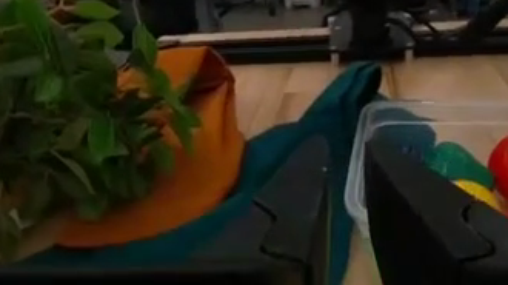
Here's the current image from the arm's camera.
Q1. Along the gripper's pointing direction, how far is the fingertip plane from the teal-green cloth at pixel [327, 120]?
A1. Around 25.0 cm forward.

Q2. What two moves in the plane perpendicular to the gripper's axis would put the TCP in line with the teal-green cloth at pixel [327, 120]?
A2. Go 0.8 cm right and 10.4 cm down.

